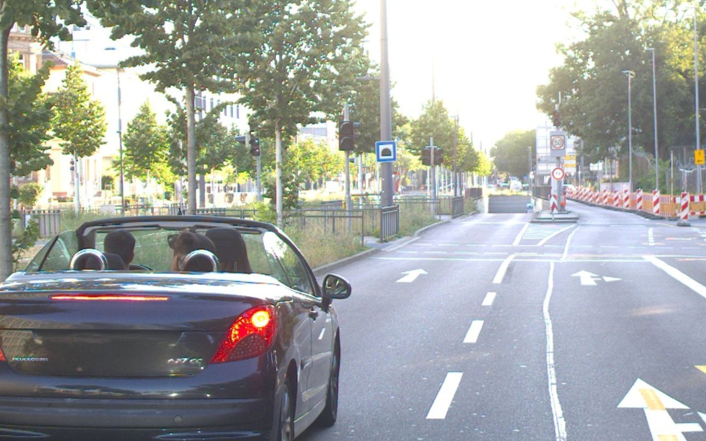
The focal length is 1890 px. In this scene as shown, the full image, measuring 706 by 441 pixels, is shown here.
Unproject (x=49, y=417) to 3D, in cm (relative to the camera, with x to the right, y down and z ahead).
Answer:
(-141, 91, 884)

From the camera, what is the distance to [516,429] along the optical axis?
39.5ft

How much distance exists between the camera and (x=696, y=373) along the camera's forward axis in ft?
51.3

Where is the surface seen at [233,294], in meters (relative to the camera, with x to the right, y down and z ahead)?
(-0.57, 0.35, 9.04)

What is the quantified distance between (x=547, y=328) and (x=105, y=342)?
38.5ft

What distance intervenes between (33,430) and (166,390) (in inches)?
25.3

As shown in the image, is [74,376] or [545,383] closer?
[74,376]

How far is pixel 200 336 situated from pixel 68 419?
716 millimetres

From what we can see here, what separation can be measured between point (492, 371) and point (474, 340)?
295 cm

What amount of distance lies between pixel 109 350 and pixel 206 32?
2003cm

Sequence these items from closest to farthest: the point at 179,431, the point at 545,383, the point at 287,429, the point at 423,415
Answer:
the point at 179,431 < the point at 287,429 < the point at 423,415 < the point at 545,383

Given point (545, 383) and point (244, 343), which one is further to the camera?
point (545, 383)

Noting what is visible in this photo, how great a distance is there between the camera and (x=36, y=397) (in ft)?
29.1

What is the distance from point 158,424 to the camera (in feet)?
28.7

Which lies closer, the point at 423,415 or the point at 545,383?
the point at 423,415

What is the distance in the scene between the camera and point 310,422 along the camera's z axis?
10.1m

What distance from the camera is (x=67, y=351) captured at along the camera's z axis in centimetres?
885

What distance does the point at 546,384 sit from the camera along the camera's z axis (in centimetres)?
1465

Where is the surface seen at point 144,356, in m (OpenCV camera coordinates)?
(-0.97, 0.63, 8.84)

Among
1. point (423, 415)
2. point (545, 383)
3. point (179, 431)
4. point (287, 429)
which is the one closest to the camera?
point (179, 431)

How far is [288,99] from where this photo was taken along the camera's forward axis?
38826 mm

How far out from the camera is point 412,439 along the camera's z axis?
11.4 metres

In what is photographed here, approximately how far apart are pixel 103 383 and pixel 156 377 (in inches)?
10.2
